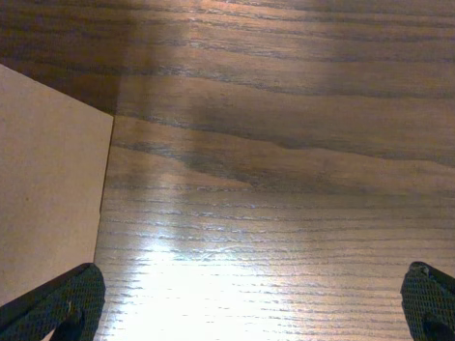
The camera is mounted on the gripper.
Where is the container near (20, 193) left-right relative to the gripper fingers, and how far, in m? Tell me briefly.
Estimate: 0.068 m to the left.
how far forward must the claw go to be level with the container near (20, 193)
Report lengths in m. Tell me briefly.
It's 0.009 m.
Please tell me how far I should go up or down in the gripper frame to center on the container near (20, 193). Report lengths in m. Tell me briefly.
Estimate: 0.027 m up.
